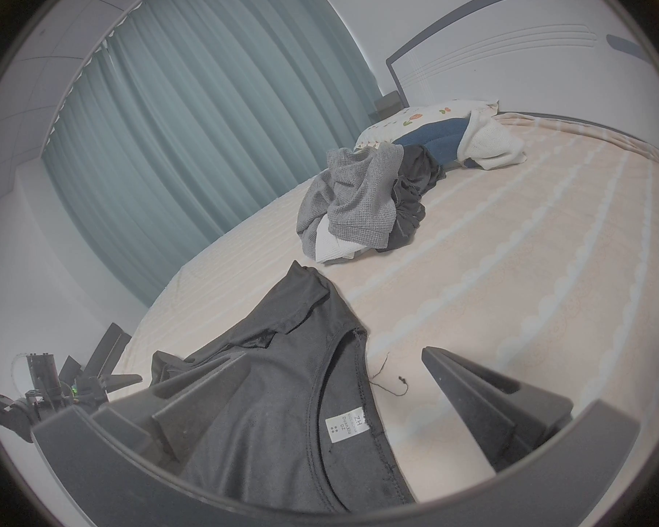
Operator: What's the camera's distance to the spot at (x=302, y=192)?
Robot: 85.3 cm
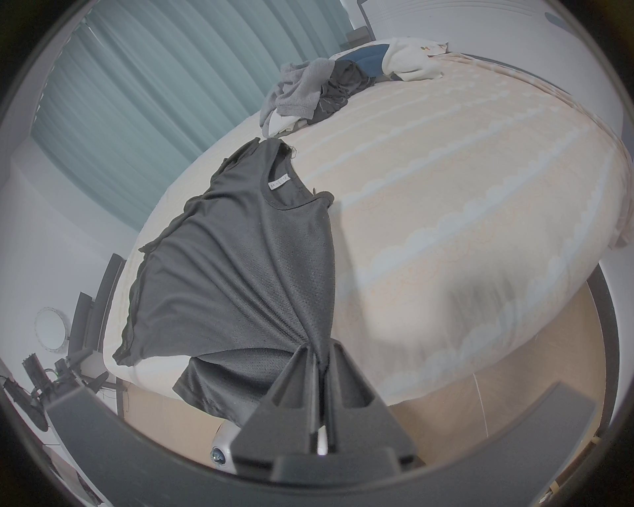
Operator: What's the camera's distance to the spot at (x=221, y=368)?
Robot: 12.6 cm
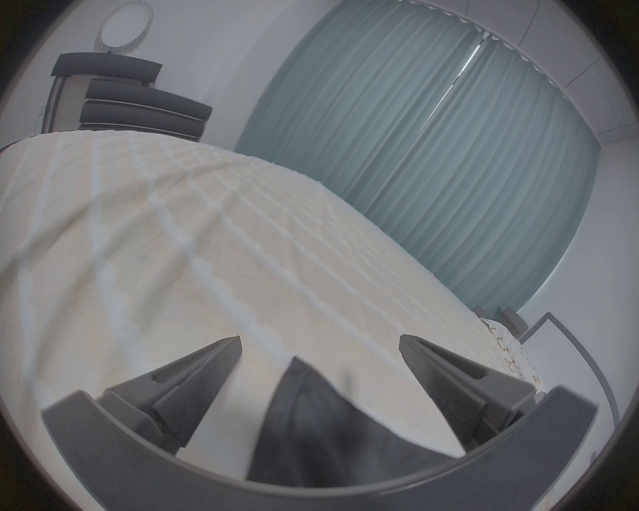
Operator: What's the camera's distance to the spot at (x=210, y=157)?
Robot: 34.4 cm
